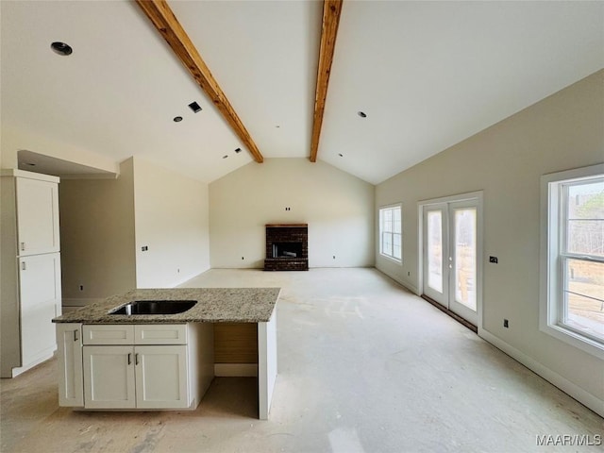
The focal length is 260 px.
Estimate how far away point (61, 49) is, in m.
2.396
